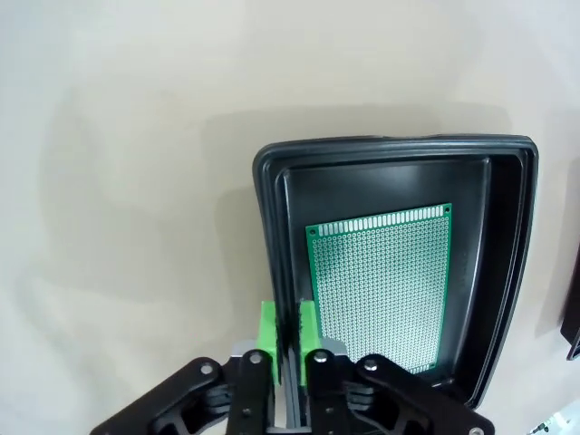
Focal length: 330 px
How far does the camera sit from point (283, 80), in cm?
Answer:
13.5 centimetres or so.
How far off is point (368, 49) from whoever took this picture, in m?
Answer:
Its depth is about 0.134 metres.
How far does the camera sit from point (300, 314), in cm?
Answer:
Its depth is about 13.5 centimetres.
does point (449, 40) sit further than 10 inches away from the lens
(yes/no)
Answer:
No.
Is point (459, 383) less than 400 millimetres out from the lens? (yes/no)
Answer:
Yes.
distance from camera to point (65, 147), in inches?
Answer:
I'd estimate 5.2 inches.
